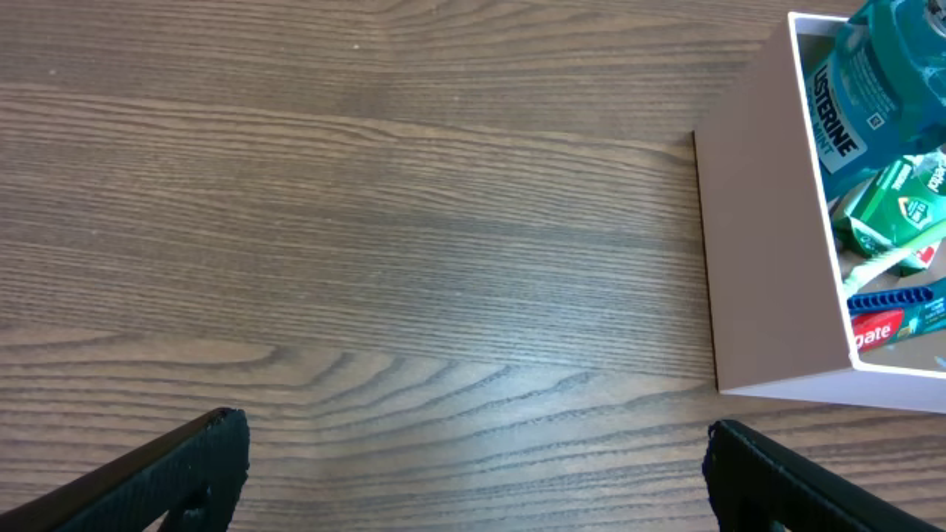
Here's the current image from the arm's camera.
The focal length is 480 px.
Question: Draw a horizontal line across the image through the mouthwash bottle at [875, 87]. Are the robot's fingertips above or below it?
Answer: below

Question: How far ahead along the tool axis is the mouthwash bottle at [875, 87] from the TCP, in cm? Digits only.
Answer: 15.7

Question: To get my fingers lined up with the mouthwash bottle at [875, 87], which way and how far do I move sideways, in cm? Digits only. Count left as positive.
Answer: -18.1

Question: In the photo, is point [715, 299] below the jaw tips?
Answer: no

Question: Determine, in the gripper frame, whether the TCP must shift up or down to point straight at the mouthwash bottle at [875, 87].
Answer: up

